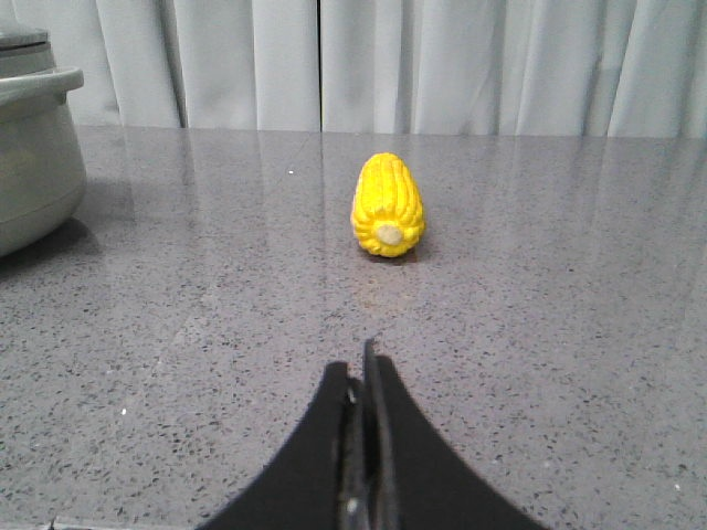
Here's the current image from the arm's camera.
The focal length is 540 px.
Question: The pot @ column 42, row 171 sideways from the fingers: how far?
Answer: left 0.209 m

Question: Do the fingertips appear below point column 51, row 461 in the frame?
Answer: no

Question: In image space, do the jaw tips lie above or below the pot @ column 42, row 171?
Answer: below

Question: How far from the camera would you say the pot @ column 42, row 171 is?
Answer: roughly 0.365 m

